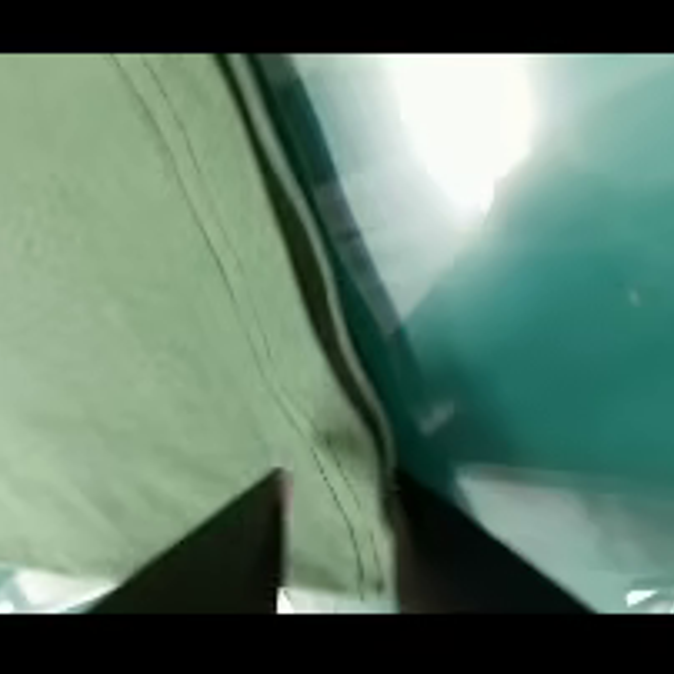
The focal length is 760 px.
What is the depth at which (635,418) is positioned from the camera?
0.476ft

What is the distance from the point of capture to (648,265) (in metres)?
0.131

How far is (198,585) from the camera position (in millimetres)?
109

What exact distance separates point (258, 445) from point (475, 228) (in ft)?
0.261

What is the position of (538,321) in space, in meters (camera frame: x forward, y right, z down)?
(0.145, 0.038, -0.003)

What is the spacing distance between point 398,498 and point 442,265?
1.81 inches

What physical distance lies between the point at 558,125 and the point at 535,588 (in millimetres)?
73

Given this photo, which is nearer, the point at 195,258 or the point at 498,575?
the point at 498,575

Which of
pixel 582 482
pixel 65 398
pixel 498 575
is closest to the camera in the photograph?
pixel 498 575

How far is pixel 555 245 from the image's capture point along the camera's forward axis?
0.137m

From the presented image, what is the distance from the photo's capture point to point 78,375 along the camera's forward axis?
20.7 centimetres

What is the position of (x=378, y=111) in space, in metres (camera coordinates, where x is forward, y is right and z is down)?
(0.141, 0.007, -0.041)

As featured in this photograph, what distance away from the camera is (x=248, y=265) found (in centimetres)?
16.3

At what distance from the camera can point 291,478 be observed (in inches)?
7.45

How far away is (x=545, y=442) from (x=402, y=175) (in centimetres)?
6.1

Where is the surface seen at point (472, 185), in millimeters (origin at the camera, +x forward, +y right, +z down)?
(139, 24, -27)

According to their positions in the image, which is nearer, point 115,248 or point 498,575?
point 498,575

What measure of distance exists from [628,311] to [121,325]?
11.7 centimetres

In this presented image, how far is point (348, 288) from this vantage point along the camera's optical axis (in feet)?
0.526

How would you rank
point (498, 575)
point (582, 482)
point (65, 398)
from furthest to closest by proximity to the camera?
point (65, 398), point (582, 482), point (498, 575)

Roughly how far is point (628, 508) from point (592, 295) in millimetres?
47

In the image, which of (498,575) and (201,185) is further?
(201,185)

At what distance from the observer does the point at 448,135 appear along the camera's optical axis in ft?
0.450
